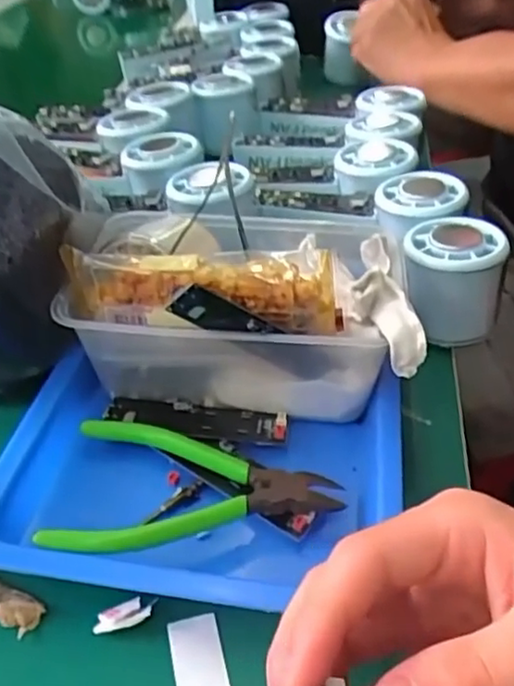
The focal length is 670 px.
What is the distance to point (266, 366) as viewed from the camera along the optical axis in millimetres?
319

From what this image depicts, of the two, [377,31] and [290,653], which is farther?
[377,31]

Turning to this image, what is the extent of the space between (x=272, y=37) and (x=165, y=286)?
490mm

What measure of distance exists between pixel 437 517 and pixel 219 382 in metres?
0.152

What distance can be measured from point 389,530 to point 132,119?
1.369 feet

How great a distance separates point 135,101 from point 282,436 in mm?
351

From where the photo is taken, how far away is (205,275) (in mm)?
302

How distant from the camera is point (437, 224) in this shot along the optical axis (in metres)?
0.385

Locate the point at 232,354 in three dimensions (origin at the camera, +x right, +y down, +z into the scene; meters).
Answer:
(-0.011, 0.005, 0.314)

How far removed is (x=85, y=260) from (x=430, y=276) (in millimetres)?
182

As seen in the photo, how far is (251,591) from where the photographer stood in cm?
24.7

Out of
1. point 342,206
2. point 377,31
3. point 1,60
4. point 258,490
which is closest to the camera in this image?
point 258,490

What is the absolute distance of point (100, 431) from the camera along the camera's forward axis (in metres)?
0.322

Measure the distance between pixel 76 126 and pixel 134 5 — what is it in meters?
0.636

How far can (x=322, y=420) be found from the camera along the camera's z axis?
341 millimetres

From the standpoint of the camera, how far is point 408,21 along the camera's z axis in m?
0.640

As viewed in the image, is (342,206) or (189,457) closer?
(189,457)

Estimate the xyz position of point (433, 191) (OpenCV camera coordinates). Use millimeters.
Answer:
(113, -97, 428)

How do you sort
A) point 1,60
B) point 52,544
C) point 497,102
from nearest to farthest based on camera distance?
point 52,544
point 497,102
point 1,60

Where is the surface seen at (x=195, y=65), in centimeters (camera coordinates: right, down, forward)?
(-6.5, -29.3, 71.1)

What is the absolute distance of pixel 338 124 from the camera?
58.0cm

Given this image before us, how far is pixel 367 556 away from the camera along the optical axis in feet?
0.614
